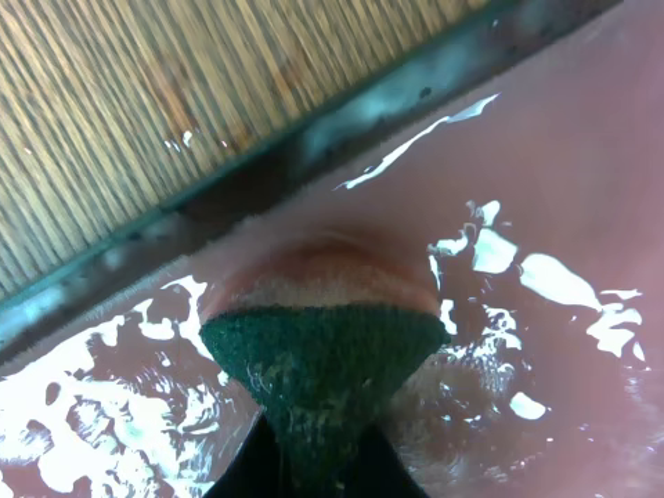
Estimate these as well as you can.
Prompt: Could you tell me how far apart the spot at pixel (x=284, y=51) and the spot at pixel (x=614, y=105) really are (metres)? Round it.
Response: Approximately 0.06 m

Prompt: Let me know the depth of the spot at pixel (x=220, y=389). [metres] Round it.
Response: Approximately 0.10 m

Prompt: Find the depth of the spot at pixel (x=42, y=383). [metres] Round it.
Response: Approximately 0.10 m

Prompt: What is the true 3D distance from the spot at pixel (x=42, y=383) to the spot at pixel (x=410, y=462) (metres)? Round it.
Response: Approximately 0.09 m

Prompt: I need the actual distance from the spot at pixel (x=305, y=201) to the spot at pixel (x=552, y=82), not the on-screen one. [metres] Round it.
Response: Approximately 0.05 m

